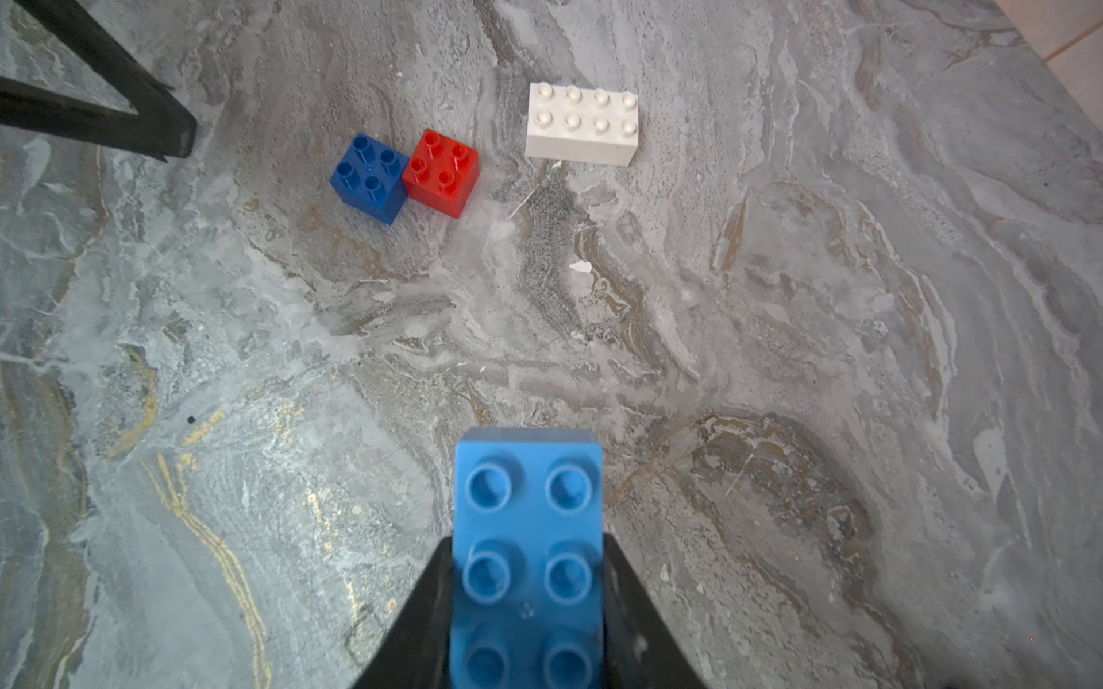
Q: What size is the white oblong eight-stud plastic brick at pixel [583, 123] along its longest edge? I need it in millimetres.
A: 62
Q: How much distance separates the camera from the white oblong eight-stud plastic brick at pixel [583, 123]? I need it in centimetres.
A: 21.9
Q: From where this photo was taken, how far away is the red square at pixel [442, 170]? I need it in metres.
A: 0.205
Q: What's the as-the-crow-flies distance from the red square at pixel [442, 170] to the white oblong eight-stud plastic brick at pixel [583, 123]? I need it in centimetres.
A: 8.4
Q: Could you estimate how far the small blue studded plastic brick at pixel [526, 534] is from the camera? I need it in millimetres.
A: 81
